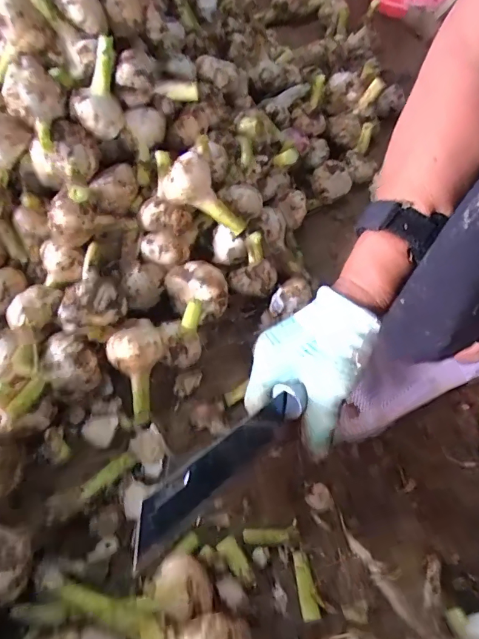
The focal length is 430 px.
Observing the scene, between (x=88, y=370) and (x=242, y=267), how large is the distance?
19.3 cm

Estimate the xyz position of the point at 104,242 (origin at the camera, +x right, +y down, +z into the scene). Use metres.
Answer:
(-0.135, -0.077, 0.433)

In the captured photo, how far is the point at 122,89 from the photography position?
1.415ft

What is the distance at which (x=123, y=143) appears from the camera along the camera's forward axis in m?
0.442

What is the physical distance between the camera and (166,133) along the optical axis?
0.462 metres

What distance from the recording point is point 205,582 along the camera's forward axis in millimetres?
307

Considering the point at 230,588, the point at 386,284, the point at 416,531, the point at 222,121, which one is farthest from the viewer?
the point at 222,121

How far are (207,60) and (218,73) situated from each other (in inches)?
1.17

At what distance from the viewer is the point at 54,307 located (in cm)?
40.6

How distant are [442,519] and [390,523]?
0.046 m

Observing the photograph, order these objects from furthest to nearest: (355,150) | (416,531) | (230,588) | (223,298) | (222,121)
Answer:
(355,150)
(222,121)
(223,298)
(416,531)
(230,588)

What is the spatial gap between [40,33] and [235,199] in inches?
9.60

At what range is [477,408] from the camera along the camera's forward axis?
424mm

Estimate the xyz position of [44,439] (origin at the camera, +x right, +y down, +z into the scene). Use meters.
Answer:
(-0.173, 0.107, 0.384)

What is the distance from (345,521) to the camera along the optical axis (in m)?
0.364

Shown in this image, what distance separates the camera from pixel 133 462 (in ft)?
1.237

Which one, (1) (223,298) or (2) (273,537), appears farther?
(1) (223,298)

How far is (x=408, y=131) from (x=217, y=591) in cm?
35.3

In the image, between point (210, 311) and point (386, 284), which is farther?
point (210, 311)

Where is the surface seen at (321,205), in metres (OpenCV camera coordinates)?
(0.105, -0.147, 0.561)

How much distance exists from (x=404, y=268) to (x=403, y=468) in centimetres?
21.1

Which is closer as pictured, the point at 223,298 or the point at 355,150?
the point at 223,298

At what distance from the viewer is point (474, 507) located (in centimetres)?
37.6
